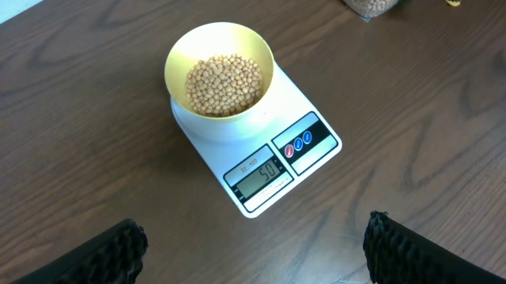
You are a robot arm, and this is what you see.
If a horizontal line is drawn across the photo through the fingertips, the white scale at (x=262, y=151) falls above it.
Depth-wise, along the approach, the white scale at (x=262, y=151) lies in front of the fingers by 0.206 metres.
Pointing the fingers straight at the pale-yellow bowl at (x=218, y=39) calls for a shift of 0.043 metres to the left and 0.049 metres up.
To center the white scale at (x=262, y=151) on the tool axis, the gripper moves 0.010 metres to the right and 0.075 metres down.
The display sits 0.213 metres from the gripper's fingertips.
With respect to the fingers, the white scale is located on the right.
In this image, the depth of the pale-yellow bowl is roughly 0.307 metres.
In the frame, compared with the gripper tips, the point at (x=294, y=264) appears lower.
